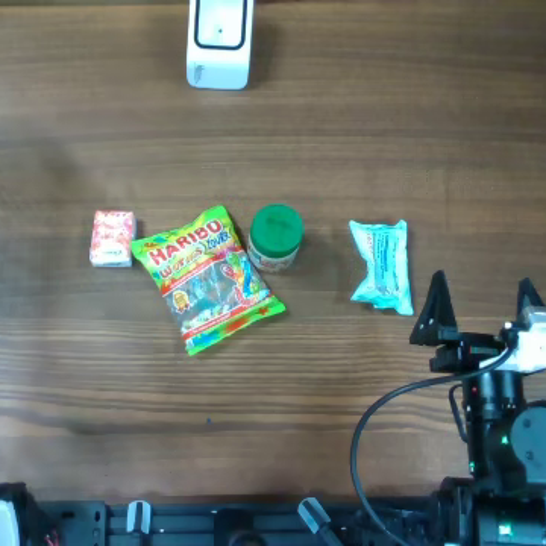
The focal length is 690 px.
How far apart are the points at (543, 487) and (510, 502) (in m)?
0.080
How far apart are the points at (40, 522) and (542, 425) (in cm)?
50.1
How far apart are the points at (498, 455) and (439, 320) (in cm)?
13.6
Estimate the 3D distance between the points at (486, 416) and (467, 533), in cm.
11.0
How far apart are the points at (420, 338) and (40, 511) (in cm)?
44.0
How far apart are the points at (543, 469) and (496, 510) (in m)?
0.083
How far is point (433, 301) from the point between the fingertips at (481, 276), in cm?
6.1
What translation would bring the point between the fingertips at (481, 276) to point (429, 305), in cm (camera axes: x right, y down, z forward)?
-5.8, 3.0, -0.8
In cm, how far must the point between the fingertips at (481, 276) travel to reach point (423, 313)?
7.5
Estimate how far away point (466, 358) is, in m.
0.675
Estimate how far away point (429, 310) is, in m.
0.732
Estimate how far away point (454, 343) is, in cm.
68.4
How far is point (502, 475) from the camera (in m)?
0.623
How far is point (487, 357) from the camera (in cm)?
67.4
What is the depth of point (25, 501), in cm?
70.9
